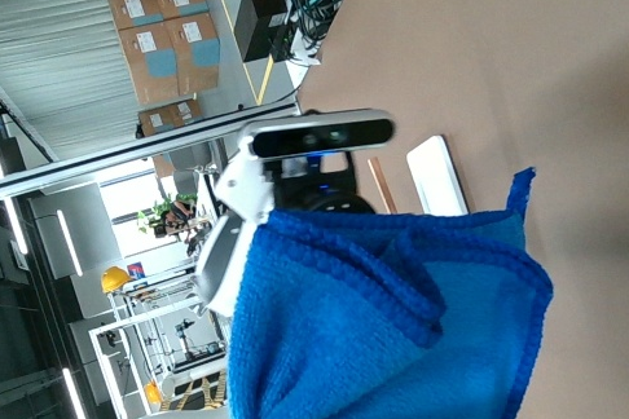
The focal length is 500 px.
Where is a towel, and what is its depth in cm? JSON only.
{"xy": [386, 331], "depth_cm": 13.8}
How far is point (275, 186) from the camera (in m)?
0.330
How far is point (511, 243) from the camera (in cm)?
17.4
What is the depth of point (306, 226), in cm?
14.2
